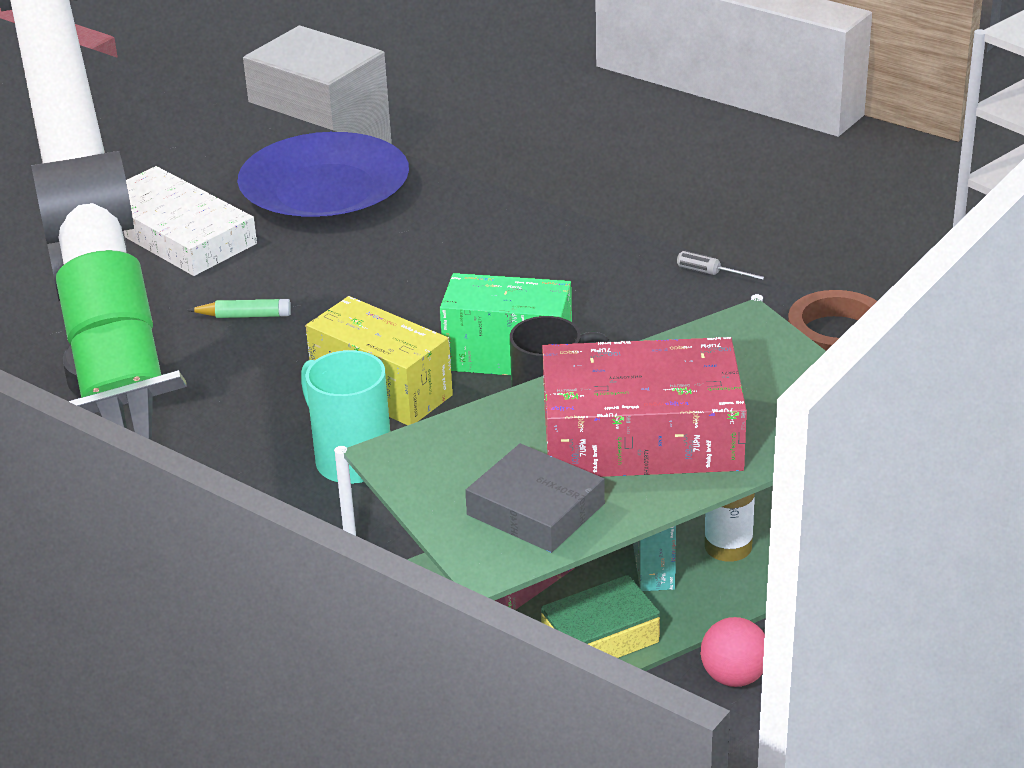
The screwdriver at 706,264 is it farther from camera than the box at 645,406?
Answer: Yes
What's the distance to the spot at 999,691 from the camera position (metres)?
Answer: ~1.68 m
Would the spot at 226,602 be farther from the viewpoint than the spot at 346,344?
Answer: No
